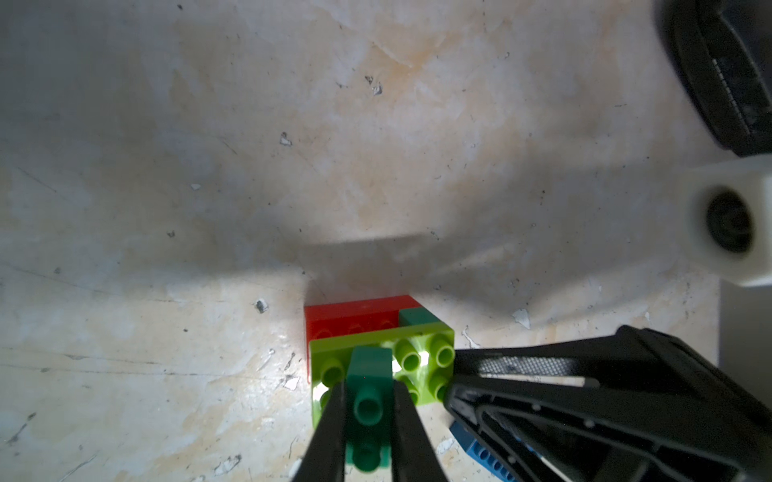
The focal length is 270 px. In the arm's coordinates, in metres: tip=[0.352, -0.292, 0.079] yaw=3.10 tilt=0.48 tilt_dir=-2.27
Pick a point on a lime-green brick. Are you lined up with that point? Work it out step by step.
Lime-green brick: at (430, 337)
Spot straight below the gripper: (373, 394)
Gap right in the picture ~ 0.029 m
Gap up in the picture ~ 0.011 m
Picture right, in the arm's axes = (cos(yaw), sin(yaw)) = (cos(3.10), sin(3.10)) = (-0.999, 0.042)
Picture up, in the arm's axes = (-sin(yaw), cos(yaw)) = (-0.042, -0.999)
Move = gap right * picture right + gap up * picture up = 0.029 * (-0.999, 0.042) + 0.011 * (-0.042, -0.999) = (-0.029, -0.010) m
Goal = tip + move = (0.352, -0.292) + (-0.029, -0.010) = (0.323, -0.302) m
Length of the move = sqrt((-0.029)**2 + (-0.010)**2) = 0.031 m
Lined up (within 0.02 m)? 0.031 >= 0.02, so no
